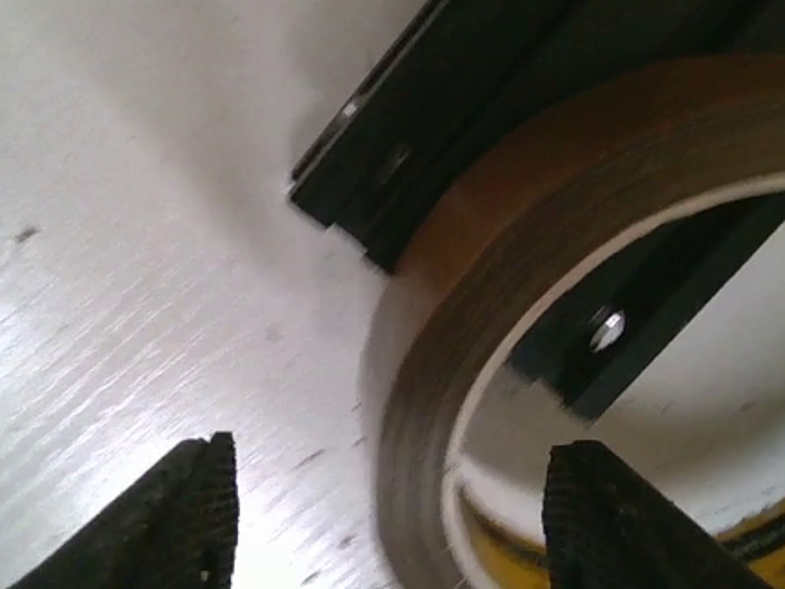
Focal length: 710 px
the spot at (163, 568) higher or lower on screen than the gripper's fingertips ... lower
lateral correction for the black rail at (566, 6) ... right 23 millimetres
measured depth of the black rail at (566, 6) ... 100 millimetres
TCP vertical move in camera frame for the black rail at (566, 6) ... up
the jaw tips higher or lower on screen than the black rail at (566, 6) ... lower
